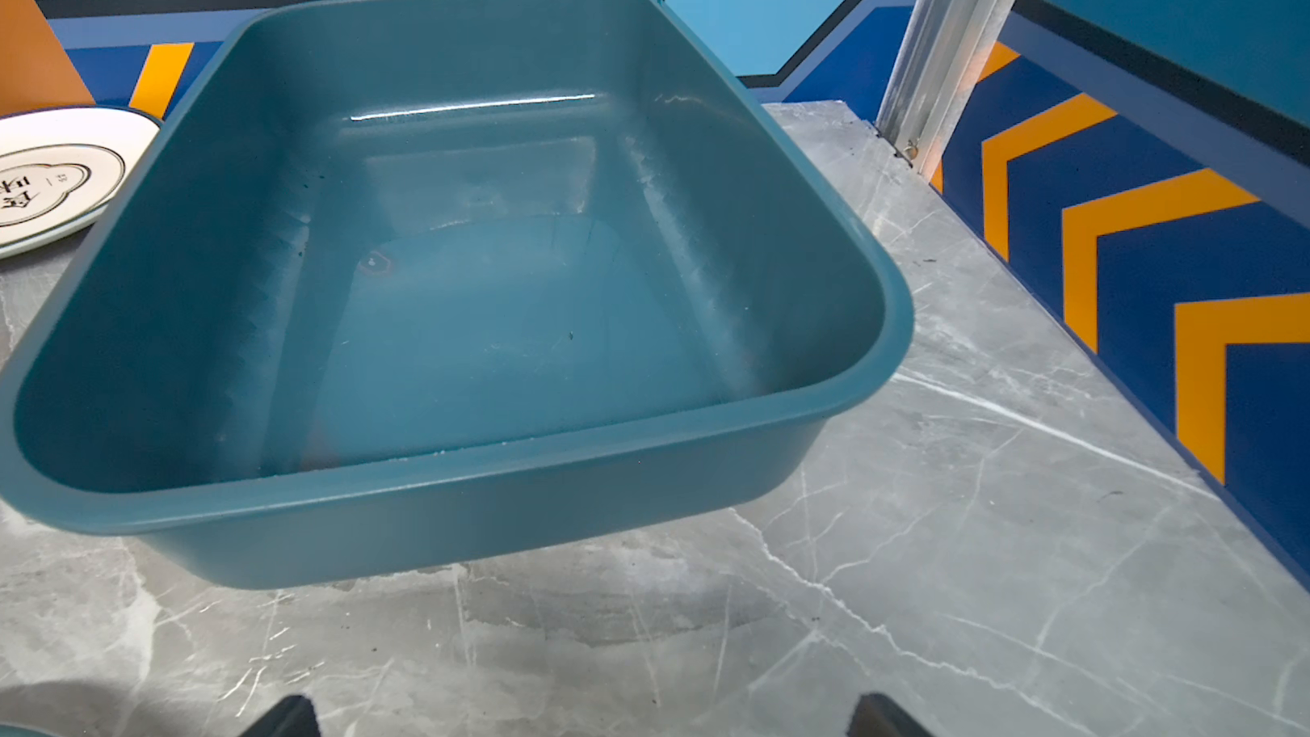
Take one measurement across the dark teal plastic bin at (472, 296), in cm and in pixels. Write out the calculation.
Actual size ≈ 24.5 cm
Opposite edges: (25, 335), (850, 212)
Size in the image = sqrt((850 - 25)^2 + (335 - 212)^2) = 834 px
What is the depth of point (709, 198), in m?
0.262
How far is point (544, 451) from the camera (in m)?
0.125
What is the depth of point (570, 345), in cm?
24.2
